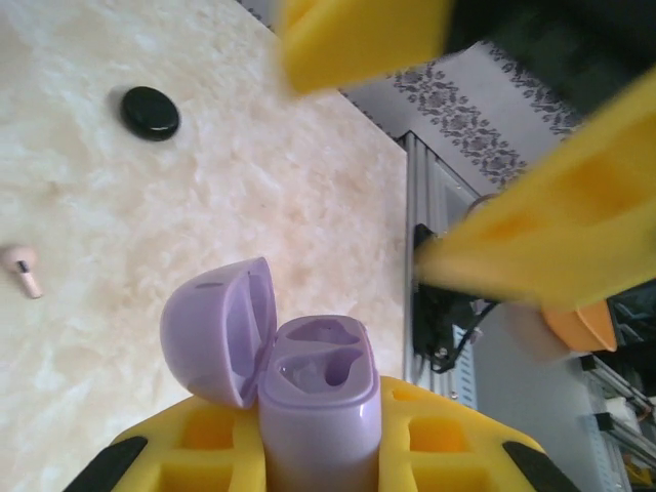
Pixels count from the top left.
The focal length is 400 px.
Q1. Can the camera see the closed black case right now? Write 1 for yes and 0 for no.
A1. 1

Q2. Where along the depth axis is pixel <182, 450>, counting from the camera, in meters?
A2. Around 0.060 m.

